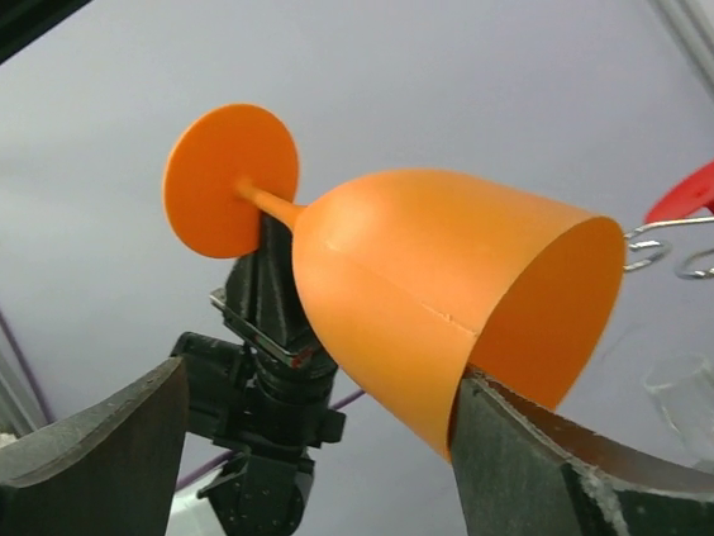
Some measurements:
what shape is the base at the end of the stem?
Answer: a flat round disc
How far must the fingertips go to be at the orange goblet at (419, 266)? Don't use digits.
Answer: four centimetres
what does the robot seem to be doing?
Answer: it seems to be handling an orange goblet, maybe passing it between two grippers.
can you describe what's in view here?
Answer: an orange plastic goblet is tilted on its side in the air, between the dark jaws of the gripper, with a black robot arm or gripper behind it. the background is a plain pale grey surface. on the right there's some bent metal wire, a bit of something red and a clear cup-like object.
